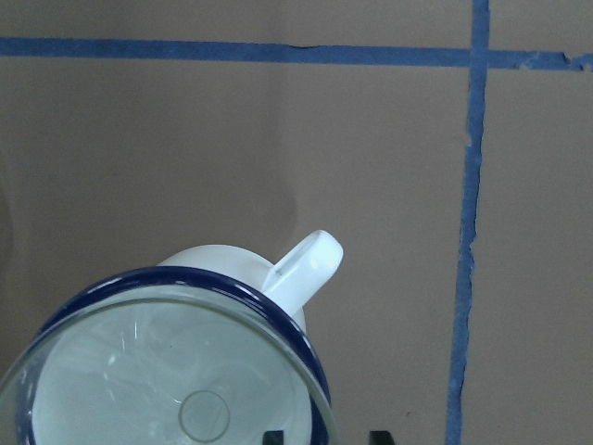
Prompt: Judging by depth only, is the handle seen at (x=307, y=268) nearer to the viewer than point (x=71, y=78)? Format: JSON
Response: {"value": true}

